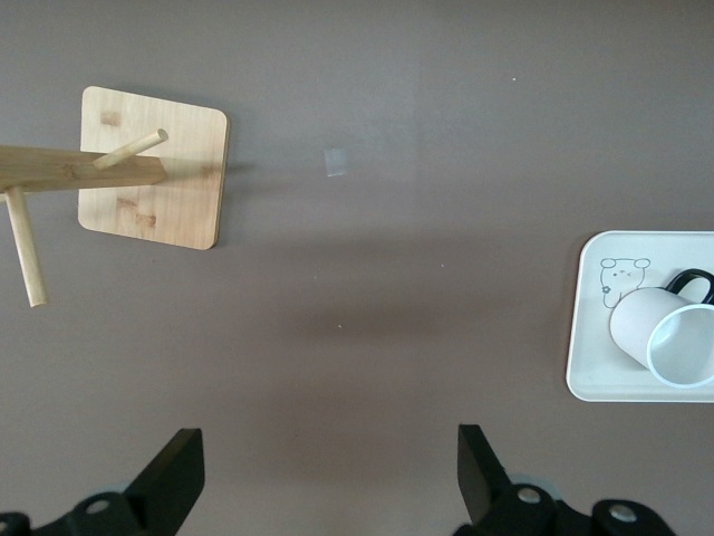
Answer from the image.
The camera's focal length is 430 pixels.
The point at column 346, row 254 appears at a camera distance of 20.4 inches.
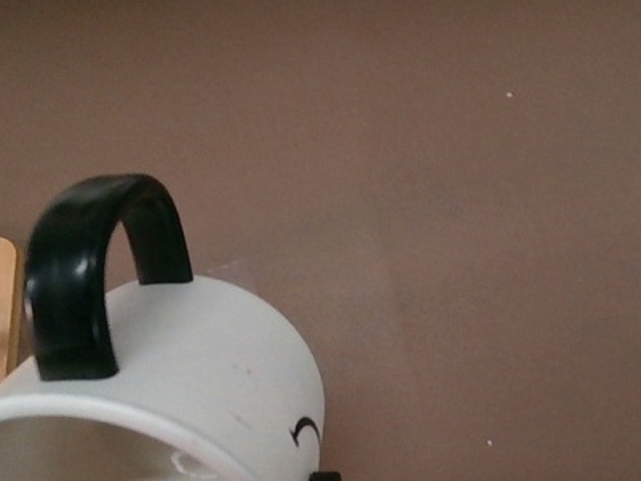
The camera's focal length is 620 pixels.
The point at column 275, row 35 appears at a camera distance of 16.5 inches.
